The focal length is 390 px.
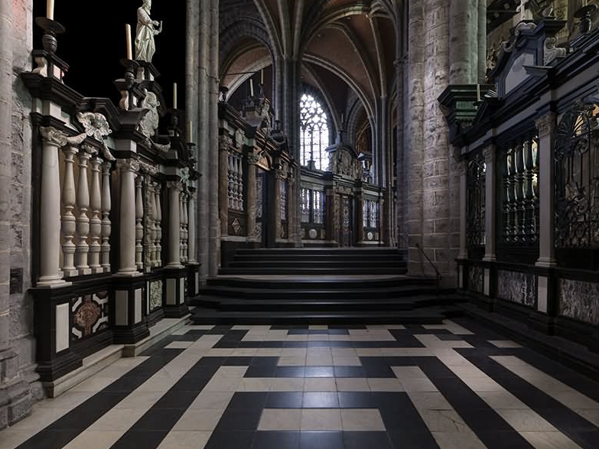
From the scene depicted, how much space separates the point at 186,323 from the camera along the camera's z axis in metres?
6.04

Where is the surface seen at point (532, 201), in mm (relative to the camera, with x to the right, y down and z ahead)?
(3171, -312, 5190)

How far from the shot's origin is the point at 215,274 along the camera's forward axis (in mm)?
8240

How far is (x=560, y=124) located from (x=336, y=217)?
12957 millimetres

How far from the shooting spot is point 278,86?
15.3 metres

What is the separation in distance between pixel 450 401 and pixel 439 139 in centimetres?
598

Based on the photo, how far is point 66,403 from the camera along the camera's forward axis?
3100 millimetres

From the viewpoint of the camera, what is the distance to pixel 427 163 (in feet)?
26.4

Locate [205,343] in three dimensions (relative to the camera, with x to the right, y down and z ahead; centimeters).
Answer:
(-119, 150, 494)

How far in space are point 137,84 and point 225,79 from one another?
18.4 metres

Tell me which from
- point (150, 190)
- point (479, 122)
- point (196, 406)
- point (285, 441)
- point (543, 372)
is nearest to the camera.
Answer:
point (285, 441)

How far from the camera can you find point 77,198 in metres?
3.79

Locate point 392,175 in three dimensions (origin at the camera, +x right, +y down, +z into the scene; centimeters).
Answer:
(529, -277, 2180)

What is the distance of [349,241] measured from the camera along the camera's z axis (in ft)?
61.8

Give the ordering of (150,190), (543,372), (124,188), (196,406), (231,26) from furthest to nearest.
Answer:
(231,26)
(150,190)
(124,188)
(543,372)
(196,406)

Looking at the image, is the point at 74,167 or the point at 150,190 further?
the point at 150,190

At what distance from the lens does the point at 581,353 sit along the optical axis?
3.74 metres

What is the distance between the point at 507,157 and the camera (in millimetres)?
5918

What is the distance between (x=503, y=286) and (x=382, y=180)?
15.7 m

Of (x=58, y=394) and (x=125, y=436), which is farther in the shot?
(x=58, y=394)

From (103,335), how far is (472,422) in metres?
3.63

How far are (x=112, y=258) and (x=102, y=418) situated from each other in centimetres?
206

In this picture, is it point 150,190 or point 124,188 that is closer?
point 124,188
